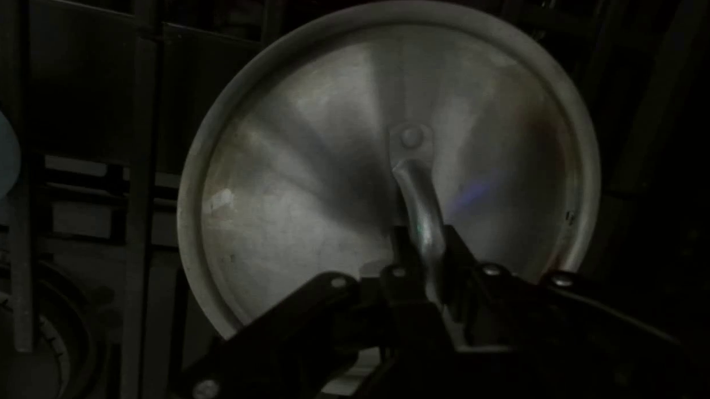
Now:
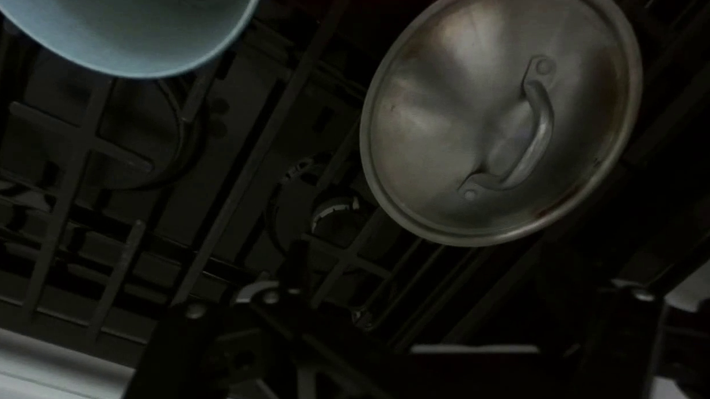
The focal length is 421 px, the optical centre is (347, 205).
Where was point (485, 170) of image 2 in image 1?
hidden
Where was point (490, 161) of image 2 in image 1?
hidden
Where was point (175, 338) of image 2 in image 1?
on the gripper
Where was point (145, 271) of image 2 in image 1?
out of view
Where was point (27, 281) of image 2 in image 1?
out of view
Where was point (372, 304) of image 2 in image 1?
out of view
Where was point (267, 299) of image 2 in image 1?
on the gripper
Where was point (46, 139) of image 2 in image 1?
out of view
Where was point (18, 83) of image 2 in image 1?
out of view
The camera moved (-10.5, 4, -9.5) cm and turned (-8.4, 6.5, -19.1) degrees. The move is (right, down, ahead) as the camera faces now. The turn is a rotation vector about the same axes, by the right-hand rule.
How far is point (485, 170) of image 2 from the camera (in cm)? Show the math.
In image 1: hidden, so can't triangulate
Estimated depth ≈ 30.5 cm
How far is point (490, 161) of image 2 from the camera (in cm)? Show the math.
In image 1: hidden, so can't triangulate
Estimated depth ≈ 30.2 cm
